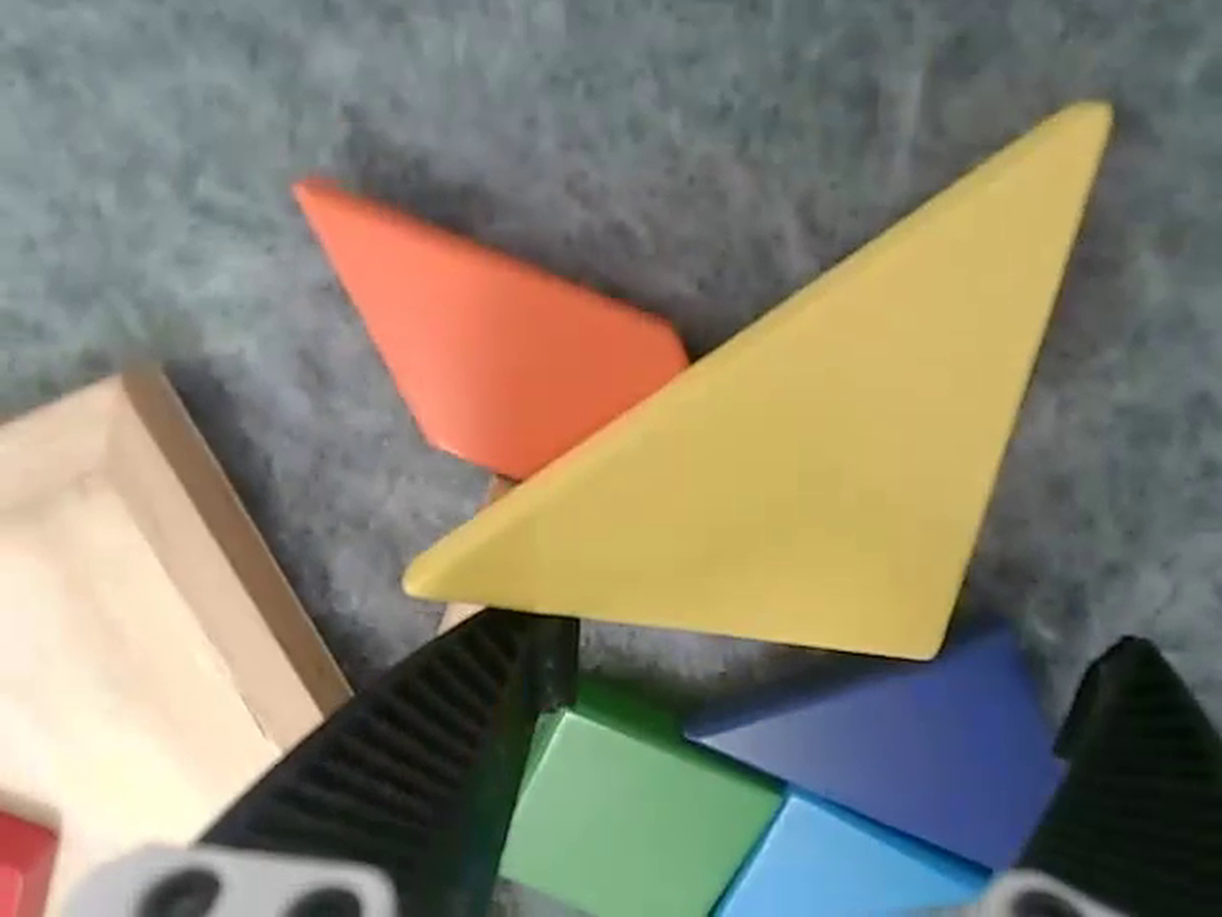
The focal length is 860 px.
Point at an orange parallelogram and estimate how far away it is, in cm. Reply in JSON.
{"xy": [489, 335], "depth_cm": 11.1}
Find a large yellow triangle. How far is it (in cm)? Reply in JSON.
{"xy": [800, 476], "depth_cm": 11.3}
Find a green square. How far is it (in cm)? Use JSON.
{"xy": [623, 812], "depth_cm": 13.7}
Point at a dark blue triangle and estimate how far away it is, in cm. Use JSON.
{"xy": [898, 736], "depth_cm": 12.7}
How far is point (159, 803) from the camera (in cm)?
14.9
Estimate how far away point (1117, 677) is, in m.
0.104
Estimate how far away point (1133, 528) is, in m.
0.115
